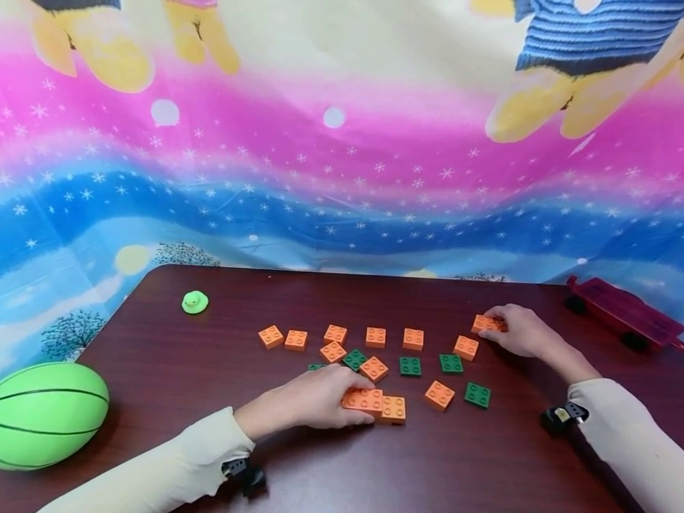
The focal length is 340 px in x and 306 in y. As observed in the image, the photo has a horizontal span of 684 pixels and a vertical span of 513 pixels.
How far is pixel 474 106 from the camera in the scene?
1.353ft

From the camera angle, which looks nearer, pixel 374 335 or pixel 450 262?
pixel 374 335

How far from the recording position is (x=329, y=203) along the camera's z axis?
0.55m

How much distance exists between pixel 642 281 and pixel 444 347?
44.9 cm

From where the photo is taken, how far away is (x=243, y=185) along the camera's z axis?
1.933ft

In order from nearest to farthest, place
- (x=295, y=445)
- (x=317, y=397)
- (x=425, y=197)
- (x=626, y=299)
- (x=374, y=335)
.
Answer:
(x=317, y=397) < (x=295, y=445) < (x=425, y=197) < (x=374, y=335) < (x=626, y=299)

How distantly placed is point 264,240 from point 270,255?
0.04 metres

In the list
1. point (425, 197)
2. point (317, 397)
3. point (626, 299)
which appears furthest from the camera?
point (626, 299)

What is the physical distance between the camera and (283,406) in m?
0.39

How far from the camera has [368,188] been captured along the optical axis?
0.52m

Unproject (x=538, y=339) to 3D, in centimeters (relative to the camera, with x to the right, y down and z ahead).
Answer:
(26.9, 12.7, 47.9)

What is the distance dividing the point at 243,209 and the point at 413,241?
0.31m

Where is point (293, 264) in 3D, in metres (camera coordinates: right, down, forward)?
(-0.101, 0.017, 0.697)

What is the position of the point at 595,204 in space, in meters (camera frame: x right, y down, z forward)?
(0.423, -0.097, 0.587)

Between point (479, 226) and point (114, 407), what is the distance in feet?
2.18

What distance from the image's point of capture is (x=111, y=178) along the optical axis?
0.59 meters

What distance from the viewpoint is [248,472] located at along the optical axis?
0.38 m

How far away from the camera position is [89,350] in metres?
0.57

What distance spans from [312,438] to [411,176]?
16.93 inches

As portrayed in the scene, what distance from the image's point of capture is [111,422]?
18.36 inches

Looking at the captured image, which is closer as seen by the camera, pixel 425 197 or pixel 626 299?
pixel 425 197

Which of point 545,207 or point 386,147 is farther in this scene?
point 545,207

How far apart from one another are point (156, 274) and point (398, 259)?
524mm
